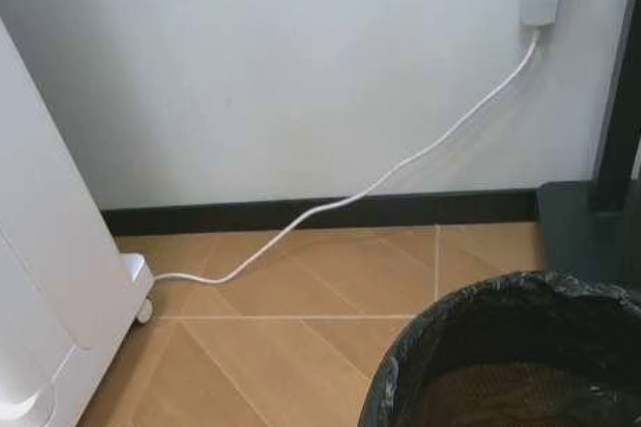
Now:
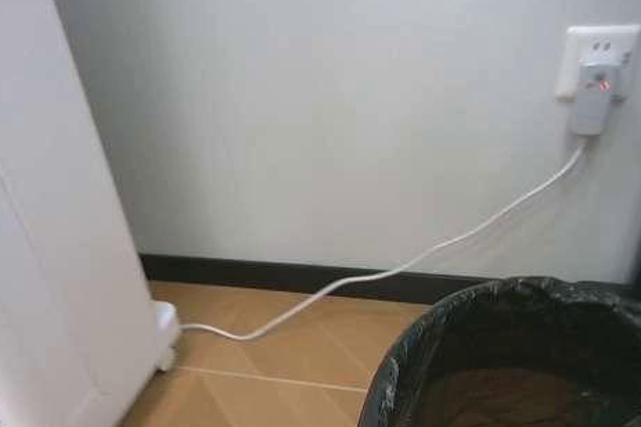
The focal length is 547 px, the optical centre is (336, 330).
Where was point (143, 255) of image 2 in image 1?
[105, 212]
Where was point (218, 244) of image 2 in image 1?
[180, 190]
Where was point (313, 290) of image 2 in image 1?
[282, 226]
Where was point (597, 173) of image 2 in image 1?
[553, 67]
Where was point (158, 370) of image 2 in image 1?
[137, 322]
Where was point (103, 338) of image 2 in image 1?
[74, 294]
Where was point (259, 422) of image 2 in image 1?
[244, 359]
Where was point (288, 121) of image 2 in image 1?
[232, 49]
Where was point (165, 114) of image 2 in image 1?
[103, 57]
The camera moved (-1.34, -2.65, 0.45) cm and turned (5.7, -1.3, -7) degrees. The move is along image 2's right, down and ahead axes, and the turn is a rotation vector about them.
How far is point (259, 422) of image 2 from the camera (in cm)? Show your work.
Match in image 1: (244, 359)
Lens distortion: small
With the camera's turn undone = (244, 359) rotated by (-5.7, 1.3, 7) degrees = (250, 403)
Disparity in y = 403 - 422 = -19 px
Pixels from centre = 403 - 330 = 73 px
Depth = (focal length * move down - pixels from centre * move ahead) / disparity = (547 * (-2.65) - 73 * 0.45) / (-19) = (-1449.55 - 32.85) / (-19) = -1482.4 / (-19) = 78.0 cm
